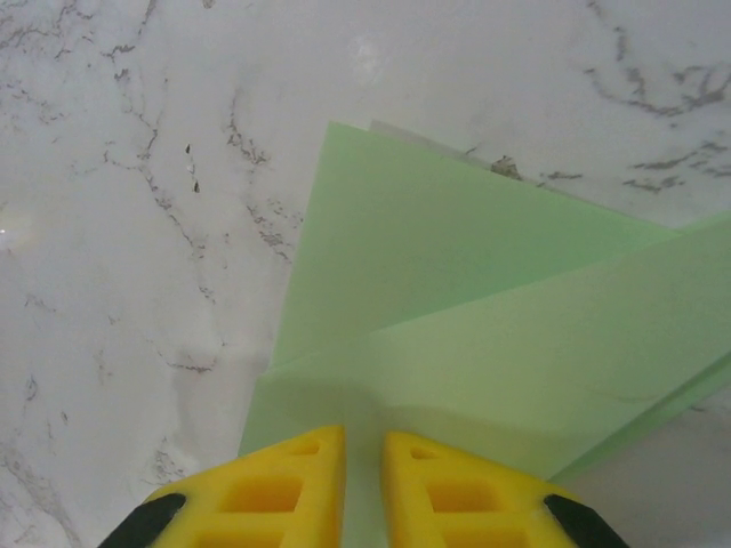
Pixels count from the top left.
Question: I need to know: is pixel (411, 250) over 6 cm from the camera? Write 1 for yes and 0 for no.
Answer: 1

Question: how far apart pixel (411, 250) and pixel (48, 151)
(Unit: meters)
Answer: approx. 0.143 m

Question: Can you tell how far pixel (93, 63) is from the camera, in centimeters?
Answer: approx. 13.5 cm

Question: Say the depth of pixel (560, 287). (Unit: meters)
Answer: approx. 0.071 m

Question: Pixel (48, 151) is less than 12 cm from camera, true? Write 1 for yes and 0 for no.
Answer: 0

